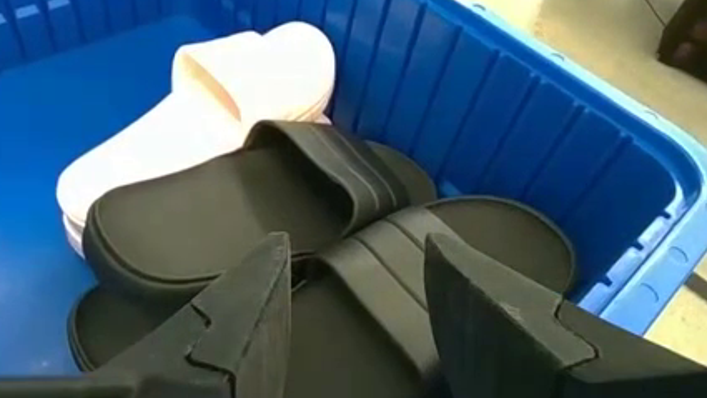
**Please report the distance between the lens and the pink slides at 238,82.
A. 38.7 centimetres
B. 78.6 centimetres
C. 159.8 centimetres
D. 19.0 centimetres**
A.

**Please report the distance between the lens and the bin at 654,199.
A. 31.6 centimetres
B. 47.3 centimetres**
A.

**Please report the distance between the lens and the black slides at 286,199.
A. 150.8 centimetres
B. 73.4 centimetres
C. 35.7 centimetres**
C.

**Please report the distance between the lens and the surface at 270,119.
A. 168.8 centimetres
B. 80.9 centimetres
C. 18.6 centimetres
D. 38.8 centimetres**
D.

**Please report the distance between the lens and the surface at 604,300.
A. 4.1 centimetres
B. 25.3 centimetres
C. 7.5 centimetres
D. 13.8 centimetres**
B.

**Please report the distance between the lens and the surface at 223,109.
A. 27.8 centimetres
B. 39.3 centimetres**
B.

